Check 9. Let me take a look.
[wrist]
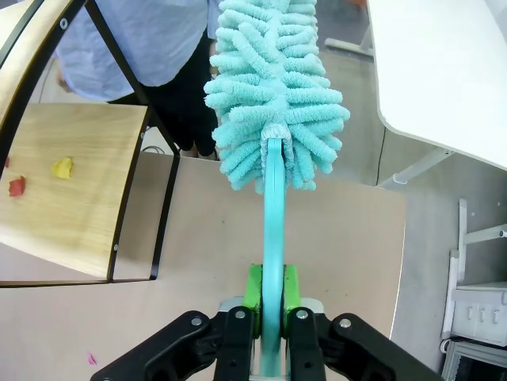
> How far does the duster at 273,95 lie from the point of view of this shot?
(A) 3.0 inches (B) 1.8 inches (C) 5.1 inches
C
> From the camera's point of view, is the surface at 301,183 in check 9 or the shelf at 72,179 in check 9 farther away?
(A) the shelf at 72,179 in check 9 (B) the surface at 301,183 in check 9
A
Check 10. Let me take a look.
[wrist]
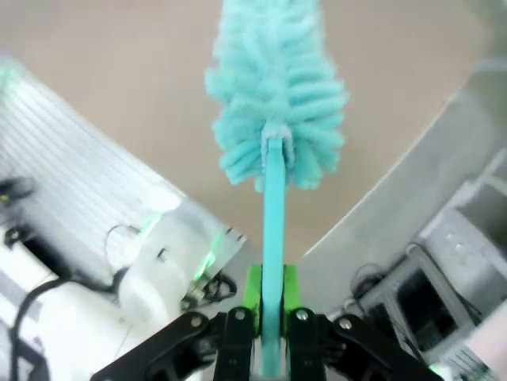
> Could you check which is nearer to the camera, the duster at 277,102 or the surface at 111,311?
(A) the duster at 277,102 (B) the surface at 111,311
A
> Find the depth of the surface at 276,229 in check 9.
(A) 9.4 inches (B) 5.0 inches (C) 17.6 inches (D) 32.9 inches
B
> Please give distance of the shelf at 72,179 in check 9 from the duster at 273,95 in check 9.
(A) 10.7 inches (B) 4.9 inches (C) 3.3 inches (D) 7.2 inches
A
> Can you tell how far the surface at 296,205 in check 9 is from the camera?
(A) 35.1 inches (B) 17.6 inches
B
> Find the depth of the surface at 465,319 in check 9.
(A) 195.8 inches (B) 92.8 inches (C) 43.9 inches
C
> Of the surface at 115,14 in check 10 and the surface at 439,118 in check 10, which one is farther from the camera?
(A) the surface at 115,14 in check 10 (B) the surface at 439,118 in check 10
B
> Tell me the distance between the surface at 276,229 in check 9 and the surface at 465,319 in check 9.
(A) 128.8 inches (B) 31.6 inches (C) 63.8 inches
C
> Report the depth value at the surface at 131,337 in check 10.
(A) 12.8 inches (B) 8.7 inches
A
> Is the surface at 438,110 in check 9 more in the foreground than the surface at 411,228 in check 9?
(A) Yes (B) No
A
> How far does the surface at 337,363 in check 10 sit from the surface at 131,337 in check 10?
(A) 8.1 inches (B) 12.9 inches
B
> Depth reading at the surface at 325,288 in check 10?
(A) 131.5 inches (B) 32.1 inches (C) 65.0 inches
C
